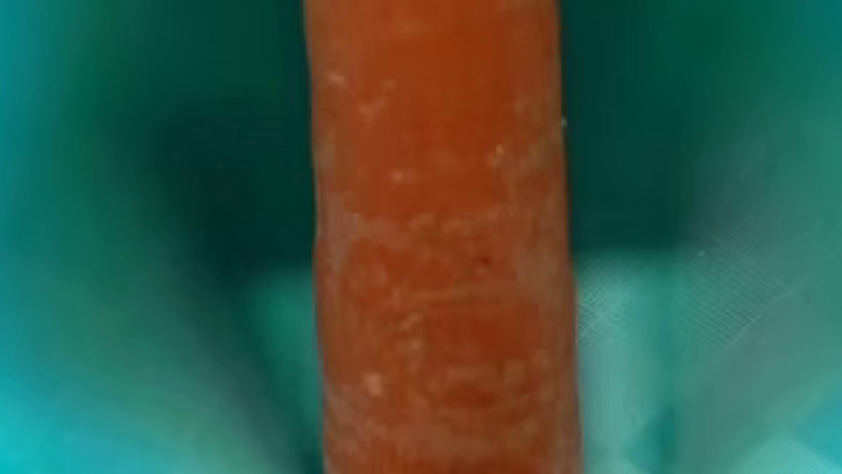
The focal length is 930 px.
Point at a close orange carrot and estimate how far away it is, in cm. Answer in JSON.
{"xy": [446, 285], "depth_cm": 7.2}
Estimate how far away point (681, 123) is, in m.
0.08
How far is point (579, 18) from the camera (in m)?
0.07
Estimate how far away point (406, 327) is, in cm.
7.4
